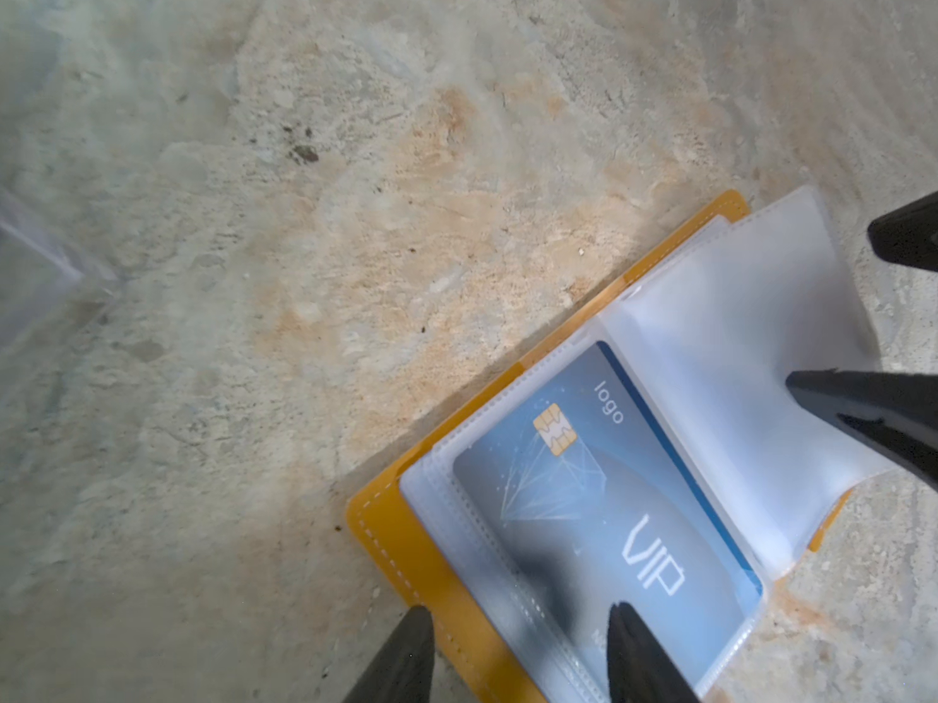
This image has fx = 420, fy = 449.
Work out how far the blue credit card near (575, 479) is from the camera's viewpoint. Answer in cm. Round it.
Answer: 11
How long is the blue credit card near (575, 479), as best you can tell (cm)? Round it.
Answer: 9
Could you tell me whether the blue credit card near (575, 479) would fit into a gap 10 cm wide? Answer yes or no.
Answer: Yes
